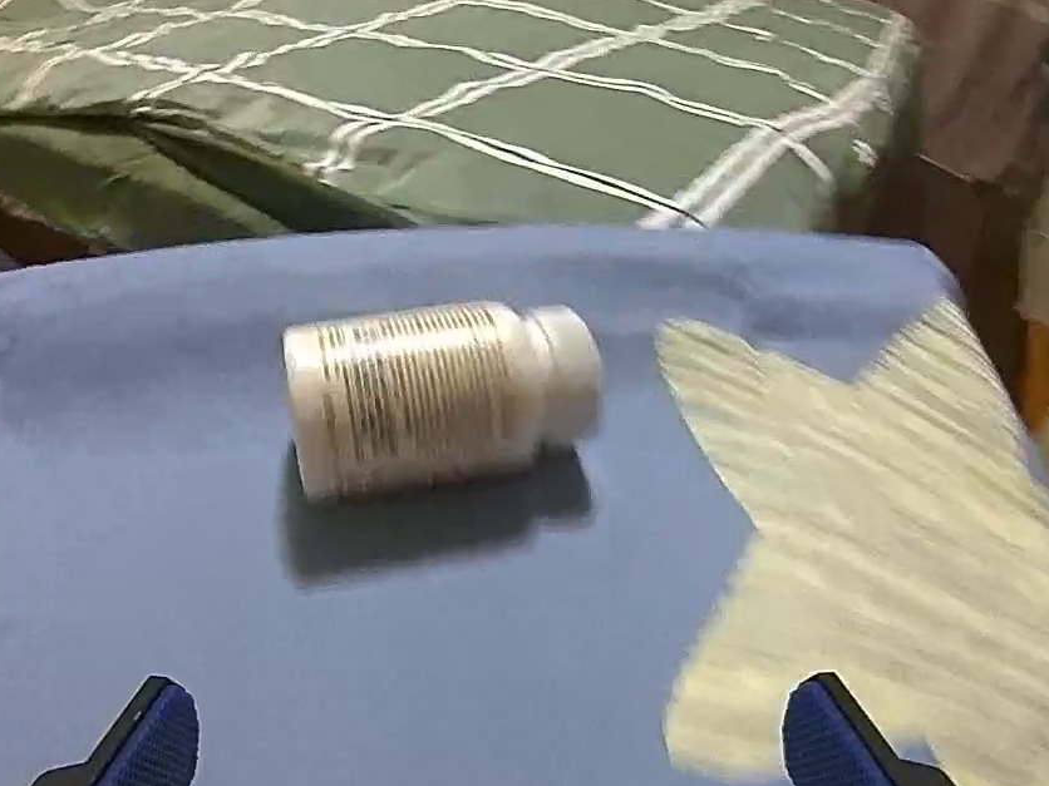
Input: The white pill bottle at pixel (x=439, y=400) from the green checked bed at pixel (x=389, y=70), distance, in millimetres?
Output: 909 mm
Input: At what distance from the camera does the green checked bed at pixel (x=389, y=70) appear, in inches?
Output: 36.4 in
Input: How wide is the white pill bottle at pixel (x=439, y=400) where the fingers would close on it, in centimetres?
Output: 4.8 cm
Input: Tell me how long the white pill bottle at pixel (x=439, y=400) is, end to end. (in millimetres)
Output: 84 mm
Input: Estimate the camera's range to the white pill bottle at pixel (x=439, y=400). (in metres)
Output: 0.195 m
